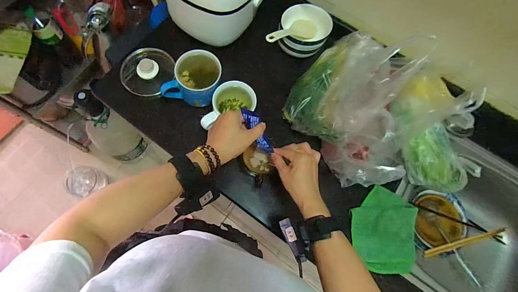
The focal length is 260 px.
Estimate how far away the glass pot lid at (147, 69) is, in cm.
64.0
